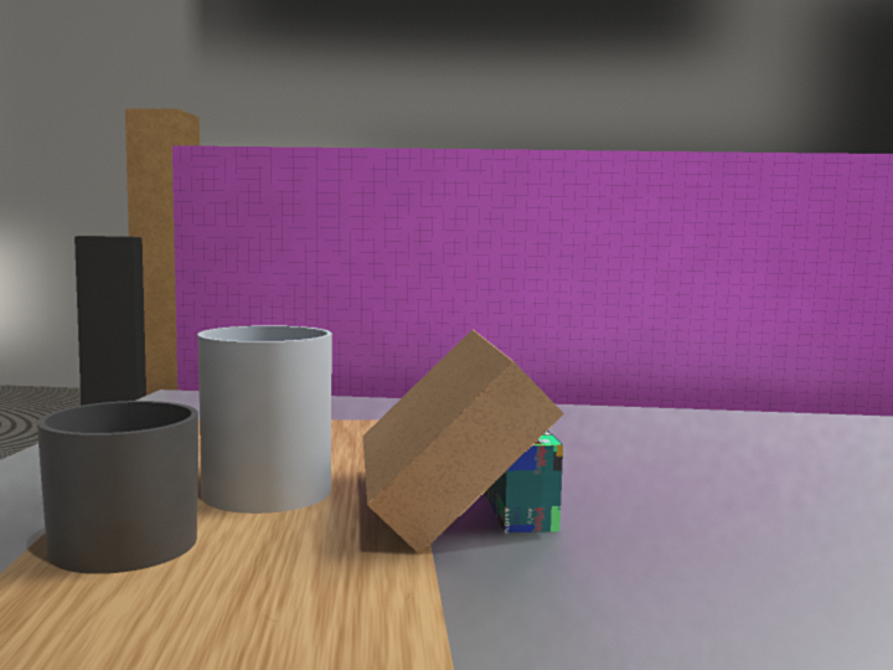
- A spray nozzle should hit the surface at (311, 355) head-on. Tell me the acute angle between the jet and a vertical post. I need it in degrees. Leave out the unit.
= 90
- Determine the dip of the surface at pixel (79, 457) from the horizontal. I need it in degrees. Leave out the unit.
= 89
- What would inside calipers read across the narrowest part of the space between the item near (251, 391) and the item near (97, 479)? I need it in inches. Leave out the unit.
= 1.2
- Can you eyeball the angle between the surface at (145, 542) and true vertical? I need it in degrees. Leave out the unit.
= 2
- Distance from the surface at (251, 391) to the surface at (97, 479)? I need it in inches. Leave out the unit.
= 4.6
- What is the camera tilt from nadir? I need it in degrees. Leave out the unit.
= 83
